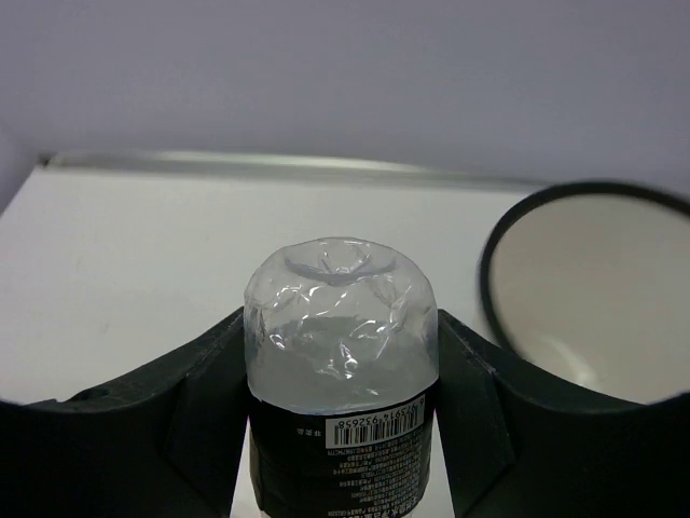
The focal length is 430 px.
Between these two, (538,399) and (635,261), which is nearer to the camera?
(538,399)

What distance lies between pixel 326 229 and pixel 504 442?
521mm

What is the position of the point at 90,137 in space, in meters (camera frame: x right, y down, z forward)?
(-0.420, -0.200, 0.704)

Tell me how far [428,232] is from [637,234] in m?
0.270

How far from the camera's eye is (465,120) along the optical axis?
0.597m

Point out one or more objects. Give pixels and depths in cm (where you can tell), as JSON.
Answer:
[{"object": "bin", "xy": [487, 283]}, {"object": "dark label", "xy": [342, 462], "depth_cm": 11.0}]

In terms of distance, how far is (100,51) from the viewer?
1.855 feet

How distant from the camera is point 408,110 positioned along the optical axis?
1.946 feet

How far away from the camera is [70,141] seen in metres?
0.718

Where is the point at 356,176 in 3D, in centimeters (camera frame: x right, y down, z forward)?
(2.3, -12.0, 63.5)

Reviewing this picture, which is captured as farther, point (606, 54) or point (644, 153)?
point (644, 153)

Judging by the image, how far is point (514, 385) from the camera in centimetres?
7.8

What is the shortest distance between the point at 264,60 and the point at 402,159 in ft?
0.798

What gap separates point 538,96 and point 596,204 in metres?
0.295

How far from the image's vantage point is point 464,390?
10.1 cm

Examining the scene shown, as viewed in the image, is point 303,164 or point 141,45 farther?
point 303,164

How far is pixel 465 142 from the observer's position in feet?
2.052

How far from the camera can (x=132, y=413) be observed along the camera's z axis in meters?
0.064
